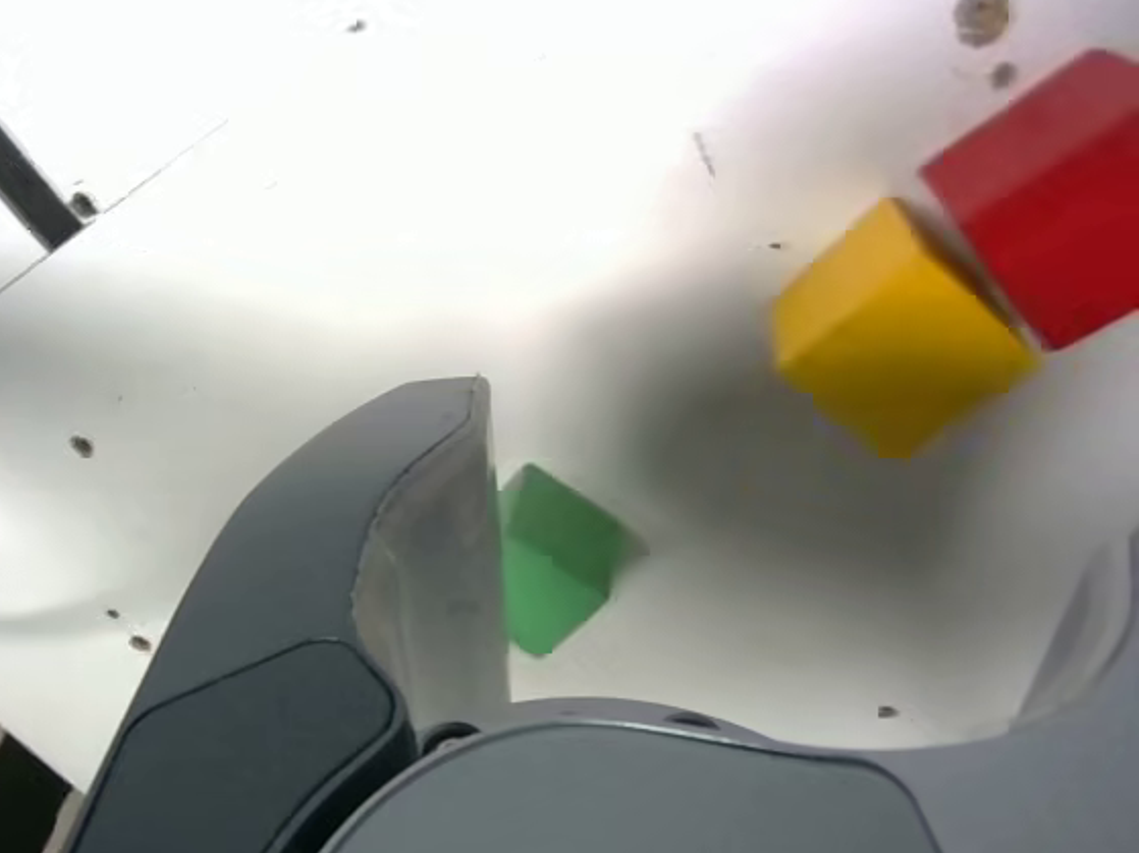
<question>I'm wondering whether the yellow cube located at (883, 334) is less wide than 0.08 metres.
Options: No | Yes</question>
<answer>Yes</answer>
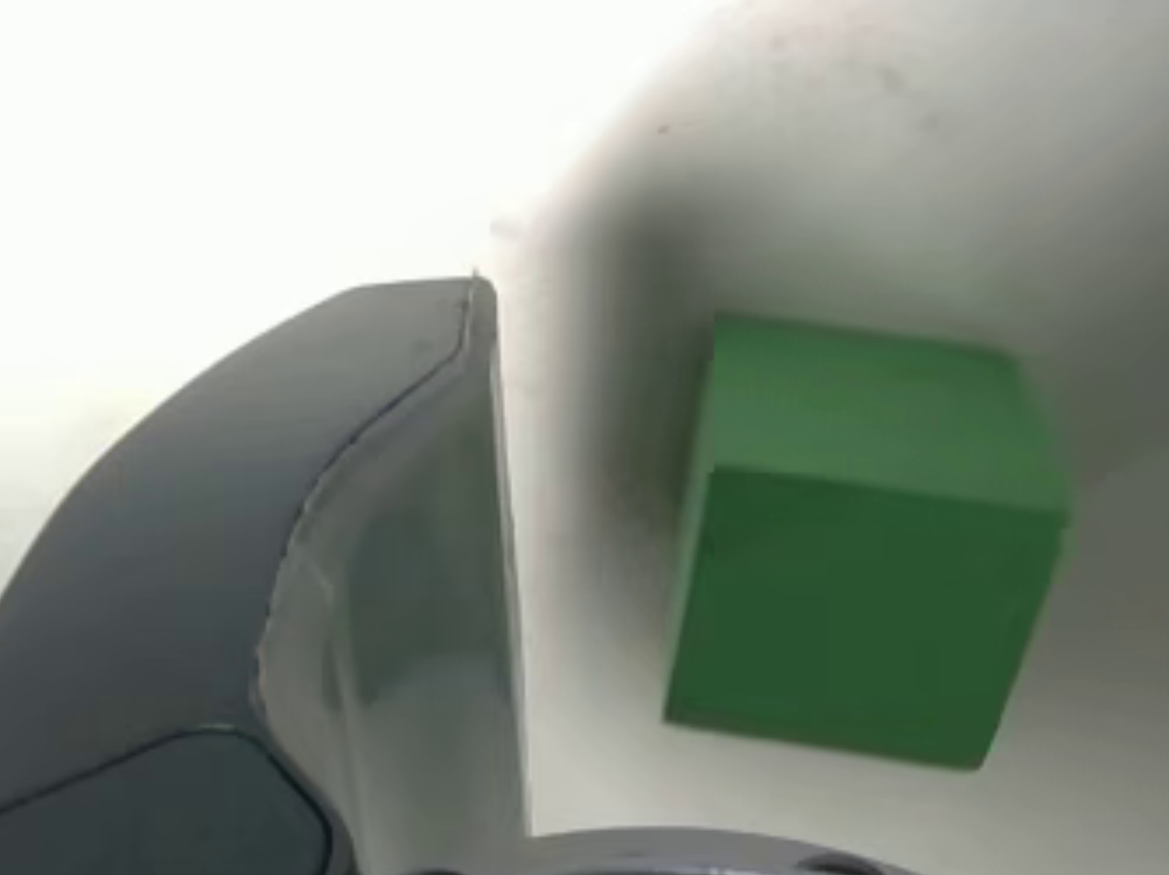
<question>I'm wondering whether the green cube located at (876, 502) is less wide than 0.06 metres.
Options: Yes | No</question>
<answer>Yes</answer>
